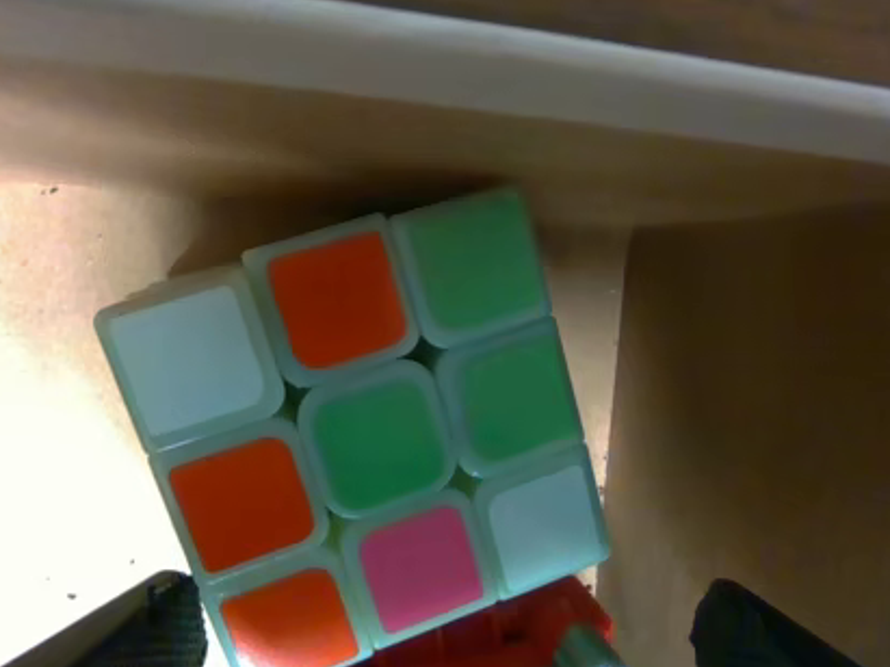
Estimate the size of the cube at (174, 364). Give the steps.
Physical size ≈ 1.9 cm
Opposite edges: (117, 384), (264, 333)
Apparent size = √((264 - 117)² + (384 - 333)²) = 156 px
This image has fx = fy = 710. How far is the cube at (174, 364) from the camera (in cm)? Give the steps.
Distance from the camera = focal length × physical size / apparent size = 710 × 1.9 / 156 = 8.6 cm
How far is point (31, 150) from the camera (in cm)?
10.2
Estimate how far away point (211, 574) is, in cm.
9.0
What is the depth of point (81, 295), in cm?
13.3
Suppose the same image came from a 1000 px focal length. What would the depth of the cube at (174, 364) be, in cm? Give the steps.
Distance from the camera = focal length × physical size / apparent size = 1000 × 1.9 / 156 = 12.2 cm
